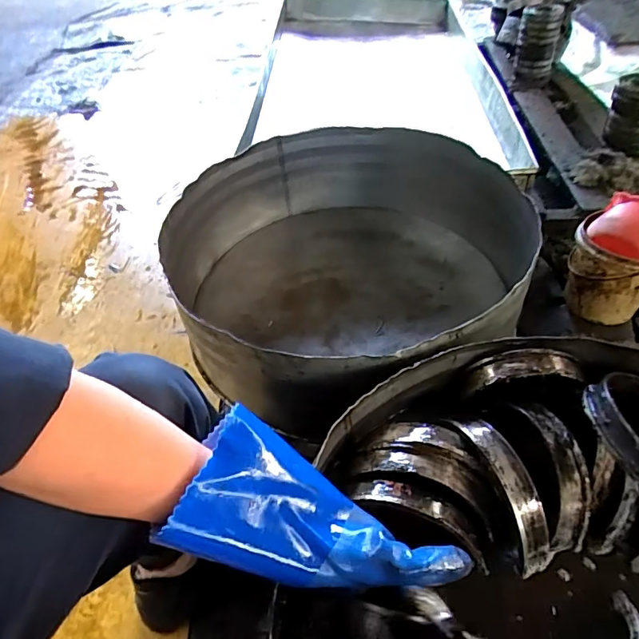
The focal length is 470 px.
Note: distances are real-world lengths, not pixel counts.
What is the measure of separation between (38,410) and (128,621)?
1.911 ft

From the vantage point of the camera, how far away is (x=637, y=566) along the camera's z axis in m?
0.439

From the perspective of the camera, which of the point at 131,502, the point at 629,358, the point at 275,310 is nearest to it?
the point at 131,502

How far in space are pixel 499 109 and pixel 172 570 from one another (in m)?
1.291

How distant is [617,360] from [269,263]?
0.665 m

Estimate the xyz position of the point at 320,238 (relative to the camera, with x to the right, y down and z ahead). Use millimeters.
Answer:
(3, -178, 1034)

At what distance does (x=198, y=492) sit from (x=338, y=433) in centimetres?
20.2

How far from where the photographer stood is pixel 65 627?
27.52 inches

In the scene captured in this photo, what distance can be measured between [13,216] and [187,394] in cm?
140.1

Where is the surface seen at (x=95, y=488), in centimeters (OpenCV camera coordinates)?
(-15.0, 11.3, 31.6)

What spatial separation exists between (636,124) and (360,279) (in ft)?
2.576

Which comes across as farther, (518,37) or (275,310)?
(518,37)

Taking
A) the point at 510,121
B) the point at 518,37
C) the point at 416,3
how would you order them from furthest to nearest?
the point at 416,3
the point at 518,37
the point at 510,121

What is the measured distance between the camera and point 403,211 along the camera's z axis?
101.4 cm

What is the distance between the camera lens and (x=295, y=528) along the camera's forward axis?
34.0 cm

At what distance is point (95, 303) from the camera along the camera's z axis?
3.978 ft

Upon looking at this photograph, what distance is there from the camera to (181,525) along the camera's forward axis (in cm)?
32.2

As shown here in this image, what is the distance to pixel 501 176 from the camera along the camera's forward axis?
0.794m

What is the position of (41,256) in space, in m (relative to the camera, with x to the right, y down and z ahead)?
(-0.805, -0.182, 1.366)

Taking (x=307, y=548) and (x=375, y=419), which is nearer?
(x=307, y=548)

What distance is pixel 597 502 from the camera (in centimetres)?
45.9

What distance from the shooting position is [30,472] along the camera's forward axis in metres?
0.304

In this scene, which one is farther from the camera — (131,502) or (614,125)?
(614,125)
